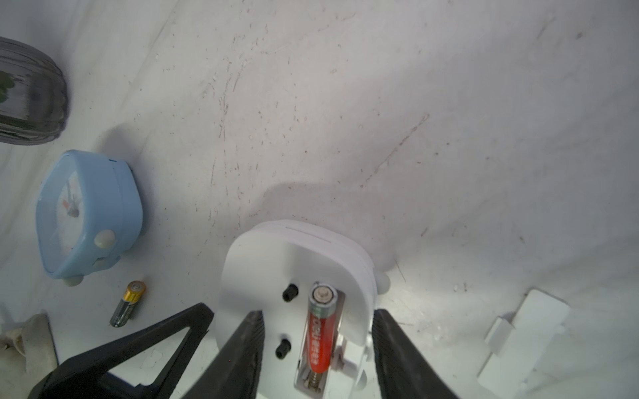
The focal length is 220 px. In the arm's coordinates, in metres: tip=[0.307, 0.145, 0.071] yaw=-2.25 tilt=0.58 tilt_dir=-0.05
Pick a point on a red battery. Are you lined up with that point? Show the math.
Red battery: at (322, 298)
Spot straight below the gripper: (323, 312)
Gap right in the image ≈ -0.002 m
Gap up in the image ≈ 0.005 m
Image right, in the arm's axes = (cos(yaw), sin(yaw)) = (cos(-2.25), sin(-2.25)) = (-0.628, -0.778)
Image up, in the arm's axes = (-sin(yaw), cos(yaw)) = (0.778, -0.628)
Move = gap right · image right + gap up · image up = -0.002 · (-0.628, -0.778) + 0.005 · (0.778, -0.628) = (0.005, -0.002) m
Goal = tip + move = (0.307, 0.145) + (0.005, -0.002) = (0.312, 0.143) m
Length of the move = √(0.005² + (-0.002)²) = 0.005 m
Lined up (within 0.02 m)? 0.005 < 0.02, so yes
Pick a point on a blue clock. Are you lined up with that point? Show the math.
Blue clock: at (90, 205)
Spot straight below the gripper: (323, 312)
Gap right in the image ≈ -0.191 m
Gap up in the image ≈ 0.040 m
Image right, in the arm's axes = (cos(yaw), sin(yaw)) = (cos(-2.25), sin(-2.25)) = (-0.628, -0.778)
Image up, in the arm's axes = (-sin(yaw), cos(yaw)) = (0.778, -0.628)
Move = gap right · image right + gap up · image up = -0.191 · (-0.628, -0.778) + 0.040 · (0.778, -0.628) = (0.151, 0.123) m
Goal = tip + move = (0.307, 0.145) + (0.151, 0.123) = (0.458, 0.268) m
Length of the move = √(0.151² + 0.123²) = 0.195 m
Lined up (within 0.02 m)? 0.195 ≥ 0.02, so no
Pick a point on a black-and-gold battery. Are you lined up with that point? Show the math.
Black-and-gold battery: at (136, 287)
Spot straight below the gripper: (323, 312)
Gap right in the image ≈ -0.201 m
Gap up in the image ≈ -0.034 m (measured parallel to the ground, though from here the point appears above the landing spot)
Image right, in the arm's axes = (cos(yaw), sin(yaw)) = (cos(-2.25), sin(-2.25)) = (-0.628, -0.778)
Image up, in the arm's axes = (-sin(yaw), cos(yaw)) = (0.778, -0.628)
Move = gap right · image right + gap up · image up = -0.201 · (-0.628, -0.778) + (-0.034) · (0.778, -0.628) = (0.100, 0.178) m
Goal = tip + move = (0.307, 0.145) + (0.100, 0.178) = (0.407, 0.323) m
Length of the move = √(0.100² + 0.178²) = 0.204 m
Lined up (within 0.02 m)? 0.204 ≥ 0.02, so no
